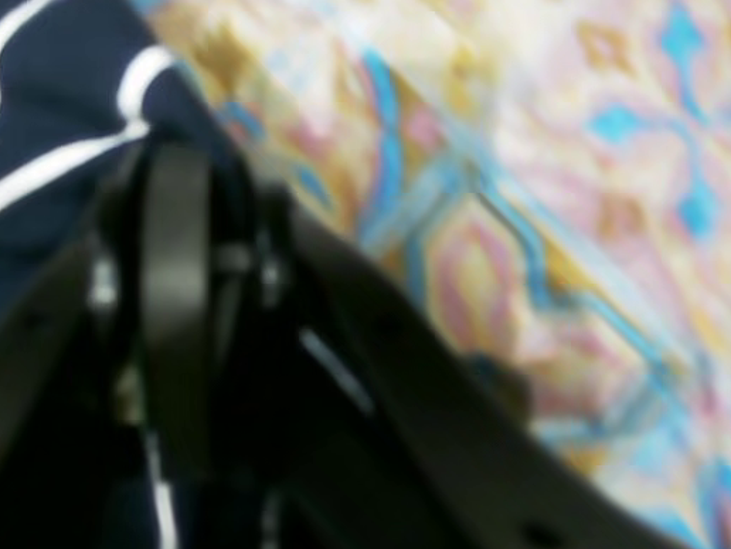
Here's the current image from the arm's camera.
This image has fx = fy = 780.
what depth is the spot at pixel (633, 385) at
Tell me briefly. About 0.214 meters from the camera.
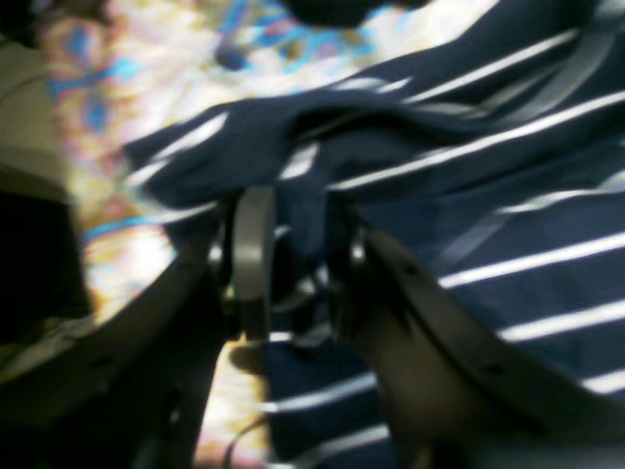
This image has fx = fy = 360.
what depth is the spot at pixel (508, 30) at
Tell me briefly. About 0.174 meters from the camera.
